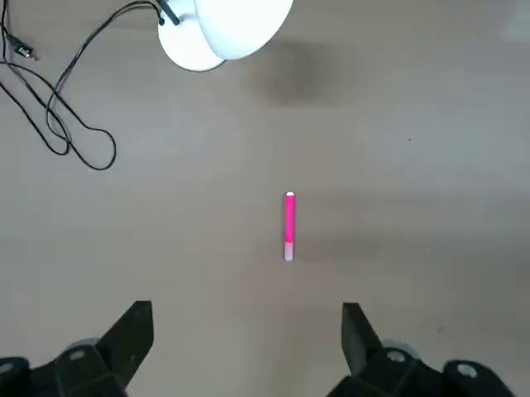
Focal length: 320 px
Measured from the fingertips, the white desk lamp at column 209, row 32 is 11.6 in away.
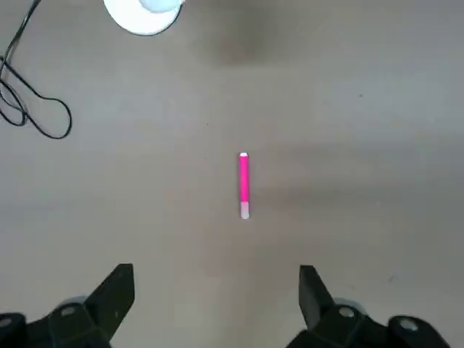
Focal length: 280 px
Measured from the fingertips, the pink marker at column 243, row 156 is 16.0 in away.
